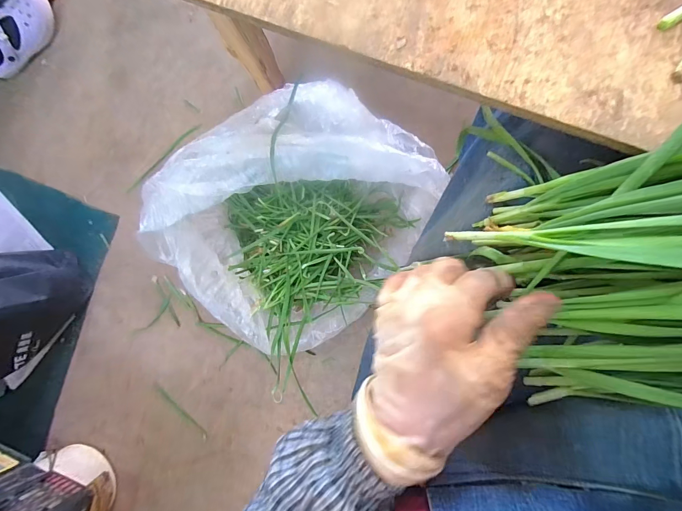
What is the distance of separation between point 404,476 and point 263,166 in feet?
1.34

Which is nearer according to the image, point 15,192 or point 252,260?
point 252,260

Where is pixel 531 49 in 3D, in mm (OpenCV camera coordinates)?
(118, -127, 209)

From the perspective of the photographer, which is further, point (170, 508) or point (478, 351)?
point (170, 508)

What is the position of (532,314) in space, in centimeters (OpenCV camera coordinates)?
(10.0, 3.1, 17.8)

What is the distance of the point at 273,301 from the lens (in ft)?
2.08

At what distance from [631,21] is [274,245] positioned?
22.84 inches

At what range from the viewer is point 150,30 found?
2.703 feet

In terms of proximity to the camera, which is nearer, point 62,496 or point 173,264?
point 173,264

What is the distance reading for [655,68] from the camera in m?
0.20

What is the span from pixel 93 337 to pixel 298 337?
0.65 m

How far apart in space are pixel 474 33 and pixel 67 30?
1.10m

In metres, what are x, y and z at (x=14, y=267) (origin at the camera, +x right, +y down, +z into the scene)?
(-0.728, 0.027, 0.755)

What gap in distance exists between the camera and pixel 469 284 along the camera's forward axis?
0.19m

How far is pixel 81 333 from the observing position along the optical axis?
0.90 metres

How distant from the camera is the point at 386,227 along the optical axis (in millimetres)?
695

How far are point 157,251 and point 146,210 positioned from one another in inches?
2.84

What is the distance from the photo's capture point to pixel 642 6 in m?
0.20

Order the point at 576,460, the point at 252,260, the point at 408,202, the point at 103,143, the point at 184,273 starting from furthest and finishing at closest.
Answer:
the point at 103,143
the point at 252,260
the point at 408,202
the point at 184,273
the point at 576,460

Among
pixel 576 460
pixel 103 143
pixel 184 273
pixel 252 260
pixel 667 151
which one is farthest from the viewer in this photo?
pixel 103 143

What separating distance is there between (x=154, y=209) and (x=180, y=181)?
0.203ft

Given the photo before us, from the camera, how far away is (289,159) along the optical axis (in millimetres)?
466

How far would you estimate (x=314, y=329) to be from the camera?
623mm
